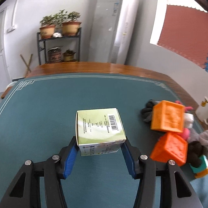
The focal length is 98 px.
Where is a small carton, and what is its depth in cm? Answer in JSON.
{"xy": [100, 128], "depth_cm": 9.8}
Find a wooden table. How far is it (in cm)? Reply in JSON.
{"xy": [98, 67], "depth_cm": 46.8}
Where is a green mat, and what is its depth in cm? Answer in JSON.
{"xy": [34, 121], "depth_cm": 19.5}
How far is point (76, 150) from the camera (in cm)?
10.3
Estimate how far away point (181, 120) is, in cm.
14.2
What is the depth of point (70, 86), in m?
0.313
